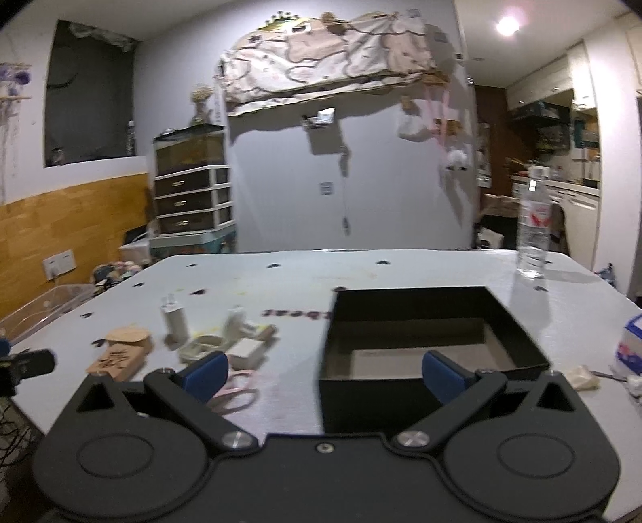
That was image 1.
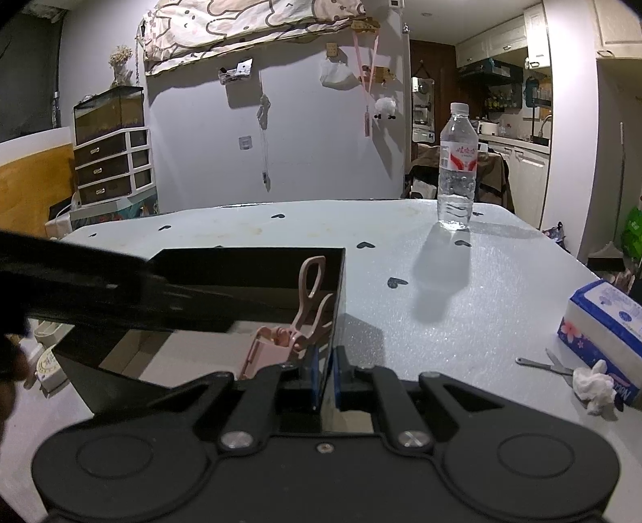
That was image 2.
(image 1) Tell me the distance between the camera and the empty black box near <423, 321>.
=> 0.345 m
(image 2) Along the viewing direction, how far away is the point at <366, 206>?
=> 0.609 m
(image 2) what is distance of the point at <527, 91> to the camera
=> 1.939 m
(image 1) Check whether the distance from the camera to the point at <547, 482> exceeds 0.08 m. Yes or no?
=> No
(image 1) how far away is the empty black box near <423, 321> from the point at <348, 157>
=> 1.034 m
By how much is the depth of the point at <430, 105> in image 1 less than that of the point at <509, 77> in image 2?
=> 0.894 m
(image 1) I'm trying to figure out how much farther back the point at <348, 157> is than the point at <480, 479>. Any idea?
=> 1.203 m
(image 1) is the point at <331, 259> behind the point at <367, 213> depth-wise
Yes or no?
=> No
